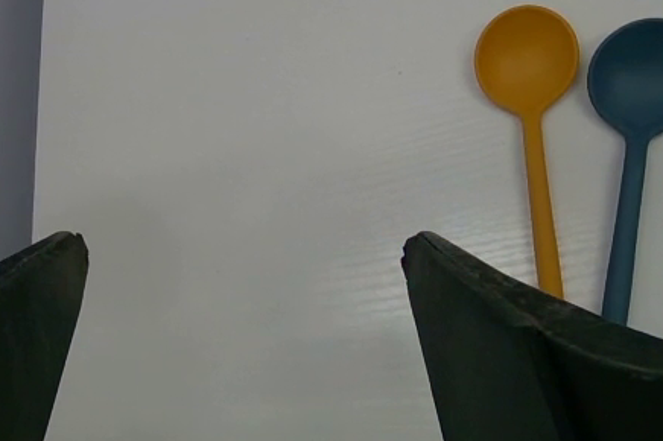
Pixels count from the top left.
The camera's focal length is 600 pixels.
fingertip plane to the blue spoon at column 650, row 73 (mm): 95
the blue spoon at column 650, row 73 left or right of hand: right
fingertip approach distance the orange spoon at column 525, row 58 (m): 0.117
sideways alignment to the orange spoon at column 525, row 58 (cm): right 11.8
